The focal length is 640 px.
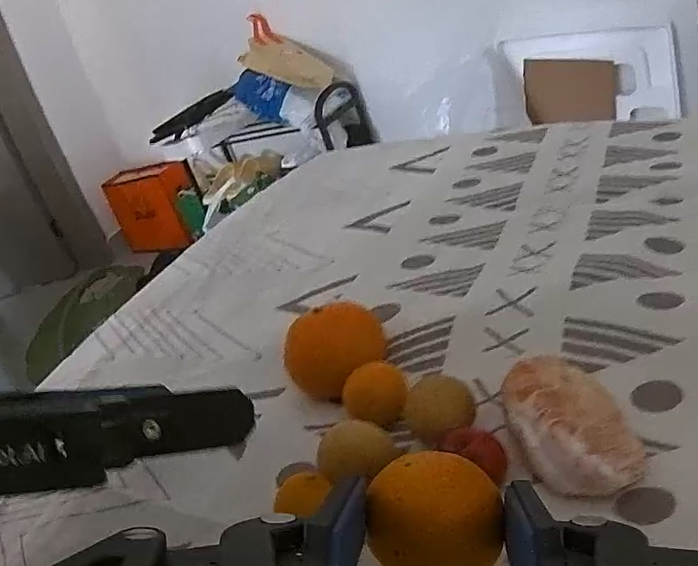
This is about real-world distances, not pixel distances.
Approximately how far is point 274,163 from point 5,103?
1.395m

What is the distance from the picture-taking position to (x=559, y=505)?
186 mm

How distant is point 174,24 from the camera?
209.7 cm

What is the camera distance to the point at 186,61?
217.0cm

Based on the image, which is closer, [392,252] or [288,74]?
[392,252]

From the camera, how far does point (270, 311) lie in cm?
35.0

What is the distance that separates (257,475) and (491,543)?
5.62 inches

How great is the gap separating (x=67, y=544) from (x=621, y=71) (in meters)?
1.597

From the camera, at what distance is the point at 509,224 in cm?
34.3

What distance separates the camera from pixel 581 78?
150.6cm

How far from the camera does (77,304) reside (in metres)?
2.489

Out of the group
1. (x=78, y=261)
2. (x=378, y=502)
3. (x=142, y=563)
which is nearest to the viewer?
(x=142, y=563)

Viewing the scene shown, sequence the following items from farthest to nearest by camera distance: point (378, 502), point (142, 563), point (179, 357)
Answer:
point (179, 357), point (378, 502), point (142, 563)

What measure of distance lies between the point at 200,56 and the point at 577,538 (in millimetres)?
2274

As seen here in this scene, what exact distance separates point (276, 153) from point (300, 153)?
8.6 centimetres

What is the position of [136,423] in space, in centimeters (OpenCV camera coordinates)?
(-5.9, 3.7, 16.8)

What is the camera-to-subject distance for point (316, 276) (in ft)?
1.201

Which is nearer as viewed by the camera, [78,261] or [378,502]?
[378,502]

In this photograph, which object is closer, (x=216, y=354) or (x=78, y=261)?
(x=216, y=354)

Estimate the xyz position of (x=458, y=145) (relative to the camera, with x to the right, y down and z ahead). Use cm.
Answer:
(8.0, -10.4, 46.8)

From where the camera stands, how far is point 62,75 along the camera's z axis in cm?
241.5

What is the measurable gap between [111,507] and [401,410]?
0.137m

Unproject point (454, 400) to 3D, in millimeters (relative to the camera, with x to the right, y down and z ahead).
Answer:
(36, 40, 218)
